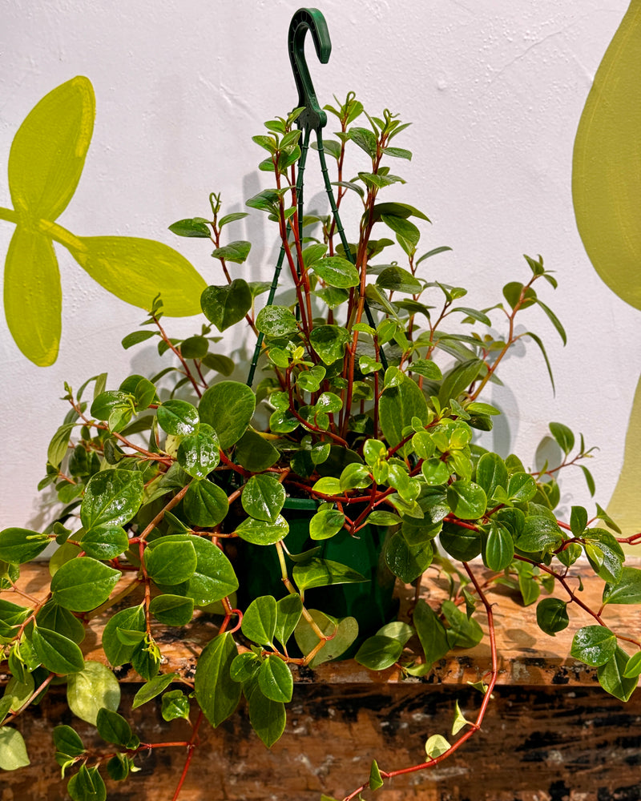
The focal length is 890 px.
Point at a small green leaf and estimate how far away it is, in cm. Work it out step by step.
Position in the image: (227, 303)
Edges: (206, 316), (249, 288)
Size in pixels = √((249 - 206)² + (316 - 288)²) = 51 px
Real size ≈ 4.1 cm
Distance = focal length · real size / size in pixels = 890 · 4.1 / 51 = 71.5 cm
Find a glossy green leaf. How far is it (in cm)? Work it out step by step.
Position in the image: (217, 679)
Edges: (215, 726), (219, 634)
Size in pixels = √((219 - 215)² + (726 - 634)²) = 92 px
Real size ≈ 6.9 cm
Distance = focal length · real size / size in pixels = 890 · 6.9 / 92 = 66.8 cm
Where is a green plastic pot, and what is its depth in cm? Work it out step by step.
Position in the image: (334, 549)
Edges: (239, 543), (397, 599)
Size in pixels = √((397 - 239)² + (599 - 543)²) = 168 px
Real size ≈ 13.9 cm
Distance = focal length · real size / size in pixels = 890 · 13.9 / 168 = 73.6 cm
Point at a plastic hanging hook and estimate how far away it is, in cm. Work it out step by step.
Position in the image: (300, 64)
Edges: (307, 8), (310, 128)
Size in pixels = √((310 - 307)² + (128 - 8)²) = 120 px
Real size ≈ 9.8 cm
Distance = focal length · real size / size in pixels = 890 · 9.8 / 120 = 72.7 cm
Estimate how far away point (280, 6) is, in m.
0.867
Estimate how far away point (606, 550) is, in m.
0.698
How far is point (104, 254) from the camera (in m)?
0.907
